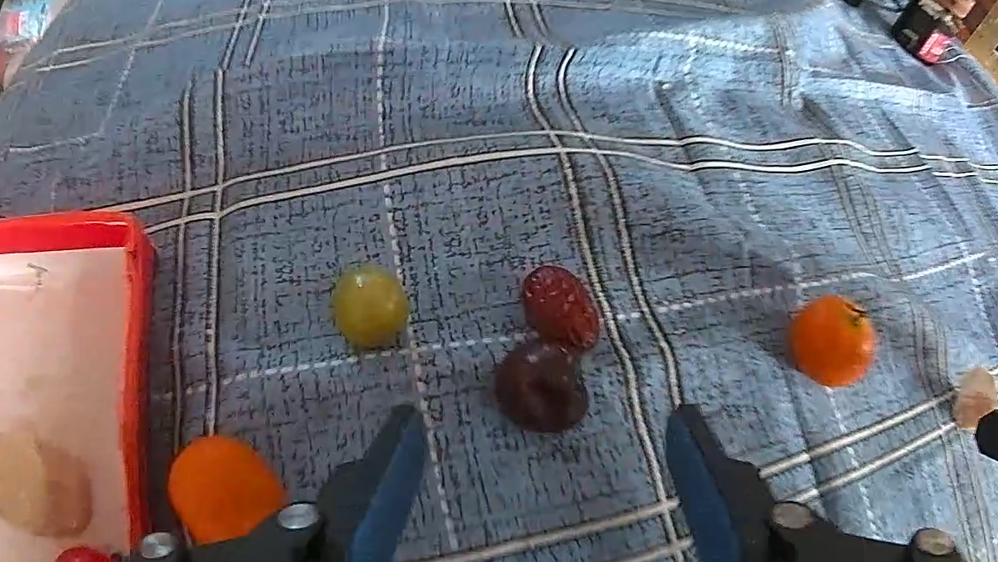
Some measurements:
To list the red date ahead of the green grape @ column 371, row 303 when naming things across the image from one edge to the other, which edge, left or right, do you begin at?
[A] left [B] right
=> [B]
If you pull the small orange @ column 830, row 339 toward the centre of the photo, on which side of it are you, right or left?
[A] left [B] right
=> [A]
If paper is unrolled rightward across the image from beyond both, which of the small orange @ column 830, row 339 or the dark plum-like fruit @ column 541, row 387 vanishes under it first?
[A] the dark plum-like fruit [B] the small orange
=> [A]
